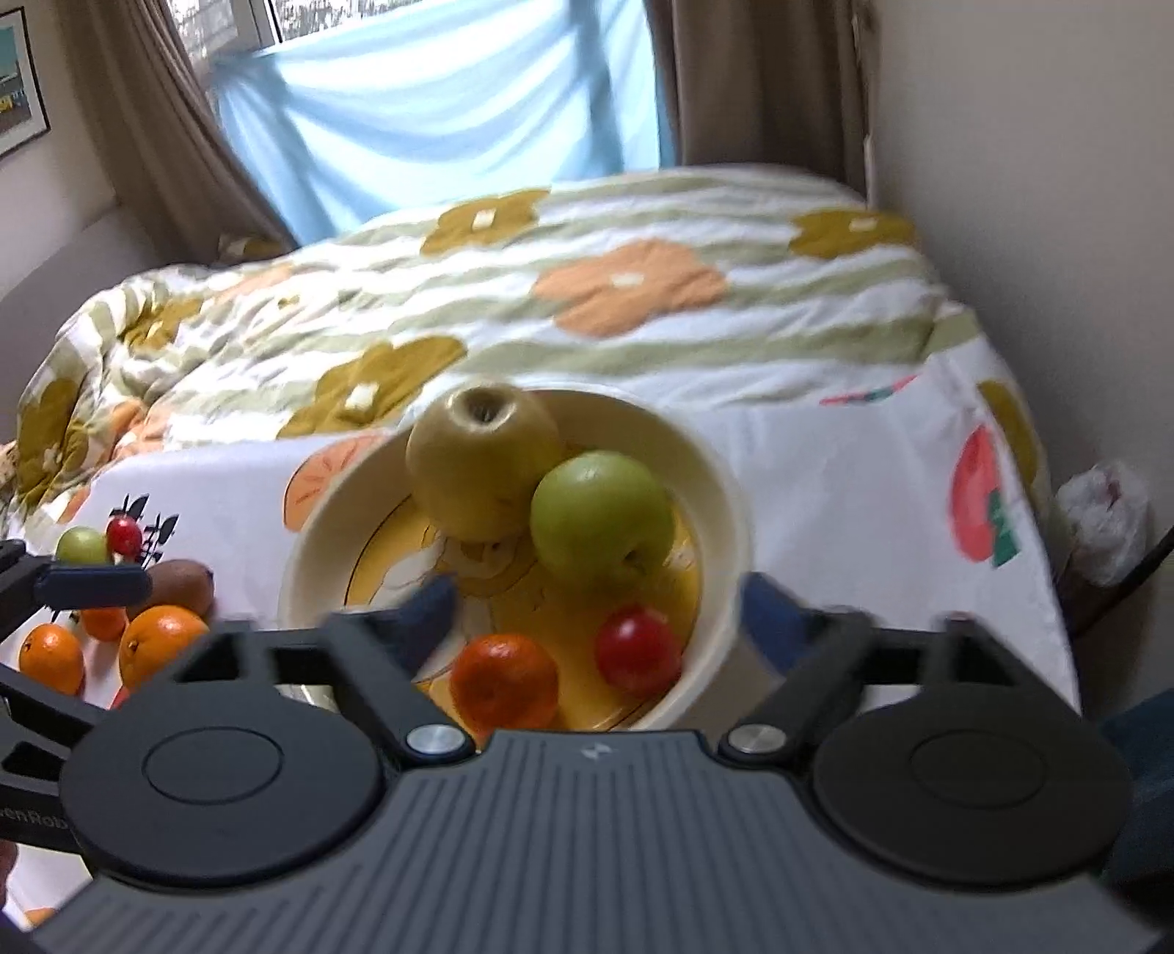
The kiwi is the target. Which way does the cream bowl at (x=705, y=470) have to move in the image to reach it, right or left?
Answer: left
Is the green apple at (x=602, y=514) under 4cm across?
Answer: no
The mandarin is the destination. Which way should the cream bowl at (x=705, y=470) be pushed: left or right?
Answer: left
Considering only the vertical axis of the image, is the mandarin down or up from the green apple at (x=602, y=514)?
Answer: down
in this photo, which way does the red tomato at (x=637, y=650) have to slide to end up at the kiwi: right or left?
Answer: left
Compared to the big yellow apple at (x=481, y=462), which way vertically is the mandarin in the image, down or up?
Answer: down
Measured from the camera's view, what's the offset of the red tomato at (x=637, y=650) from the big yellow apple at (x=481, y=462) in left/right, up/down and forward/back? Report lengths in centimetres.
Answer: 6.0cm right, 6.3cm down, 3.8cm back
